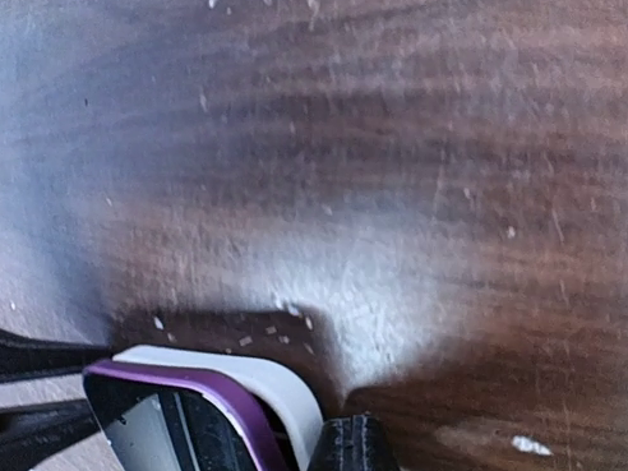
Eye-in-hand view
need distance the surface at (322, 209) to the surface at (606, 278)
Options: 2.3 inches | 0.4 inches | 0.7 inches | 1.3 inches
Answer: 2.3 inches
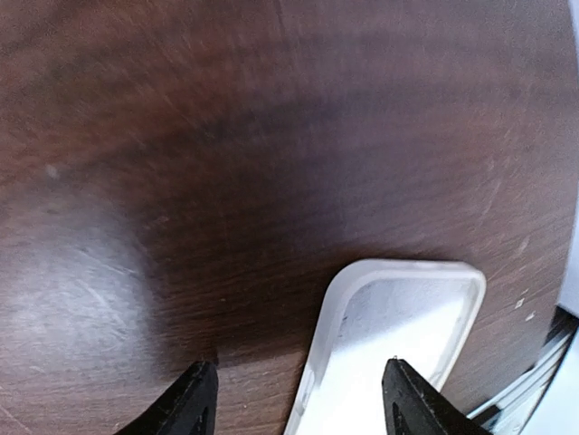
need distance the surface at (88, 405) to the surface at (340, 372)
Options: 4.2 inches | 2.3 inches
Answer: 4.2 inches
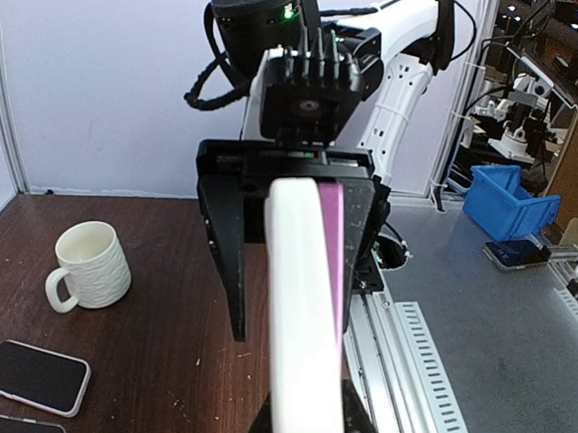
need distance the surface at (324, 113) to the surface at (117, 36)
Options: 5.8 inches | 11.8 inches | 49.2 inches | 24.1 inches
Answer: 24.1 inches
